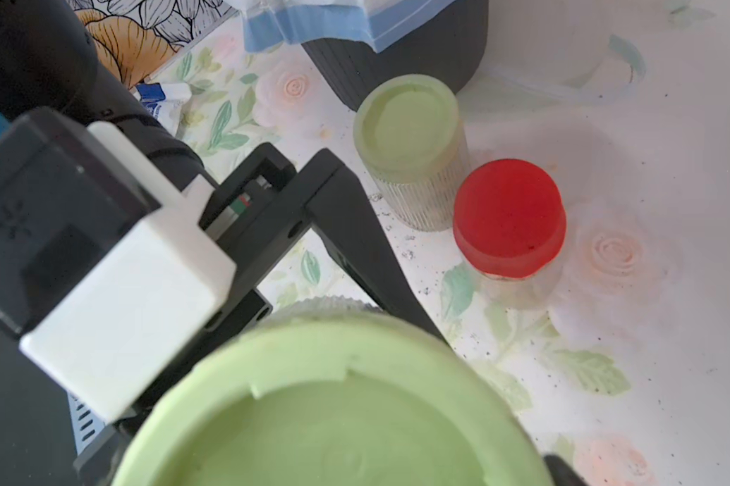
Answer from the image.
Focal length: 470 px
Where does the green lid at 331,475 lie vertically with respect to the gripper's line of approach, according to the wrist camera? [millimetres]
Up 12 millimetres
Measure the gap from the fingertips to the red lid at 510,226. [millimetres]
About 237 millimetres
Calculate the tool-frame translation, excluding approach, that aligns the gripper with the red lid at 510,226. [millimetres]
Right 111 millimetres, down 56 millimetres
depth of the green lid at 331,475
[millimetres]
About 82 millimetres
